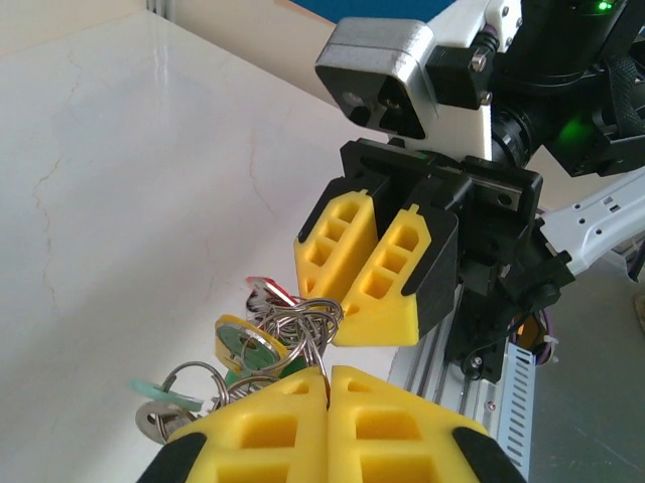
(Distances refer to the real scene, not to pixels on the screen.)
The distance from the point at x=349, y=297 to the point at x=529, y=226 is 9 centimetres.
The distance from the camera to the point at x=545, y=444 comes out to 44 centimetres.
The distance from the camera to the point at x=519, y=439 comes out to 44 centimetres.
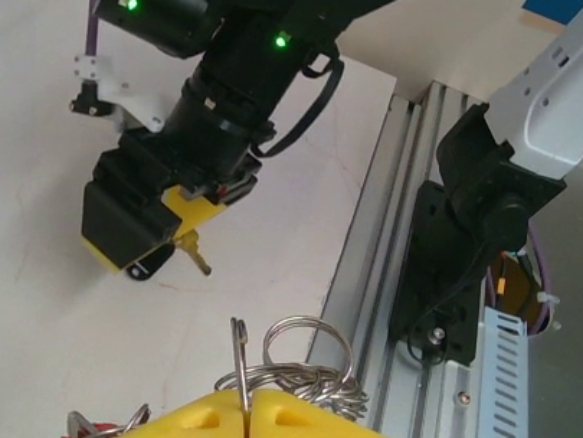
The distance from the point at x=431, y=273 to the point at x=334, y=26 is 26 centimetres.
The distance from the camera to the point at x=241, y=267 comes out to 46 centimetres.
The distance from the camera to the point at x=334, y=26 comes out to 30 centimetres.
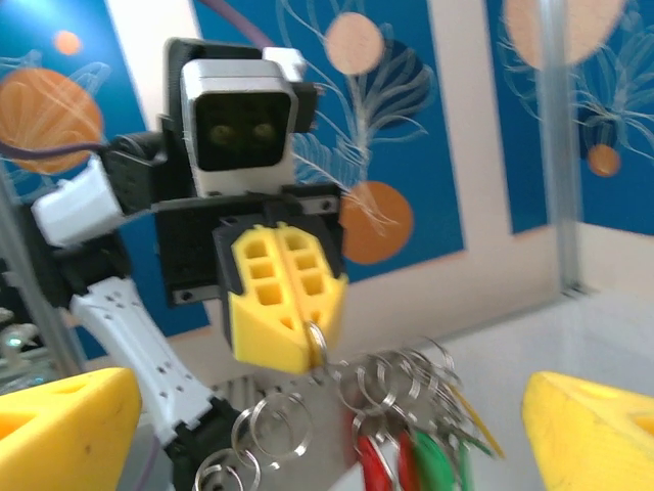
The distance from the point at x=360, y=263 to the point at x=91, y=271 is 48 centimetres.
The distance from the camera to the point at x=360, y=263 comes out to 80 centimetres.
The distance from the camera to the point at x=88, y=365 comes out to 73 centimetres.
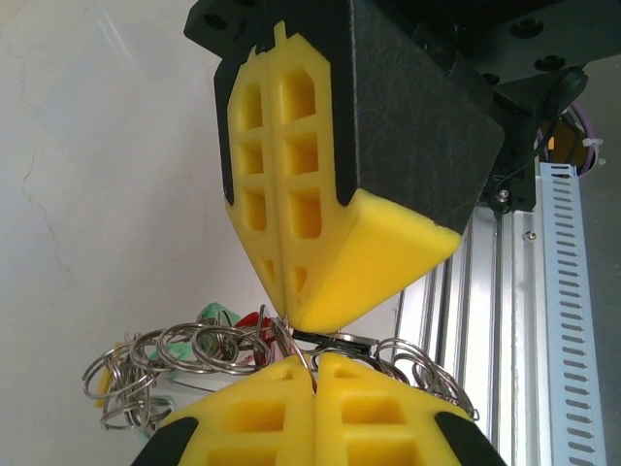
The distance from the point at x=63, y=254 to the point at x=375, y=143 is 45 centimetres.
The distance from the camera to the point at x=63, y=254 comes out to 42 centimetres.
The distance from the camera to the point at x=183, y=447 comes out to 6 centimetres.
